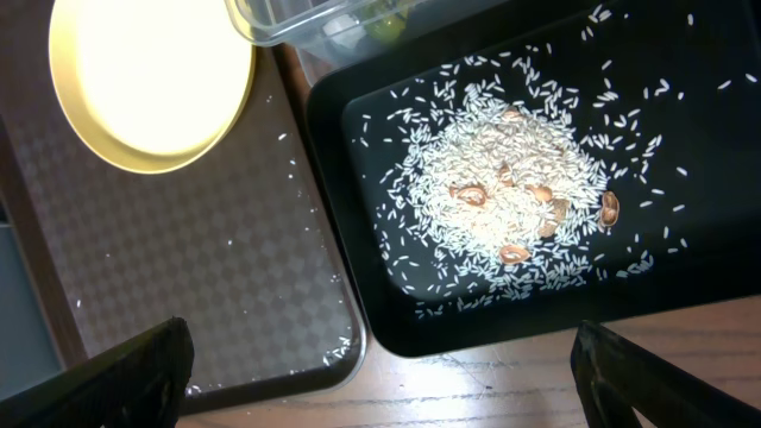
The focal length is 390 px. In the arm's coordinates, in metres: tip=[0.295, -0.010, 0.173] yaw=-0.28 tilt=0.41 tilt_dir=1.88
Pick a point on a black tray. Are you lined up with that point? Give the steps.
Black tray: pixel (702, 54)
Going straight down, the gripper lands at: (439, 241)
Offset right in the picture ~ 0.148 m
Offset up in the picture ~ 0.115 m
Picture right, in the arm's axes = (cos(yaw), sin(yaw)) = (cos(-0.28), sin(-0.28)) = (0.961, -0.276)
Picture up, in the arm's axes = (-sin(yaw), cos(yaw)) = (0.276, 0.961)
Move = offset right * picture right + offset up * picture up = 0.148 * (0.961, -0.276) + 0.115 * (0.276, 0.961) = (0.174, 0.070) m
Target = tip + move = (0.295, -0.010) + (0.174, 0.070) = (0.469, 0.060) m
Distance to move = sqrt(0.174**2 + 0.070**2) = 0.188 m
Lined up (within 0.02 m)? 0.188 >= 0.02, so no
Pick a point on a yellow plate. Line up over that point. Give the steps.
Yellow plate: pixel (151, 57)
Going straight down, the gripper lands at: (439, 241)
Offset right in the picture ~ -0.232 m
Offset up in the picture ~ 0.139 m
Picture right, in the arm's axes = (cos(yaw), sin(yaw)) = (cos(-0.28), sin(-0.28)) = (0.961, -0.276)
Picture up, in the arm's axes = (-sin(yaw), cos(yaw)) = (0.276, 0.961)
Move = offset right * picture right + offset up * picture up = -0.232 * (0.961, -0.276) + 0.139 * (0.276, 0.961) = (-0.185, 0.198) m
Target = tip + move = (0.295, -0.010) + (-0.185, 0.198) = (0.110, 0.188) m
Distance to move = sqrt((-0.185)**2 + 0.198**2) = 0.271 m
Lined up before moving (within 0.02 m)? 0.271 >= 0.02, so no
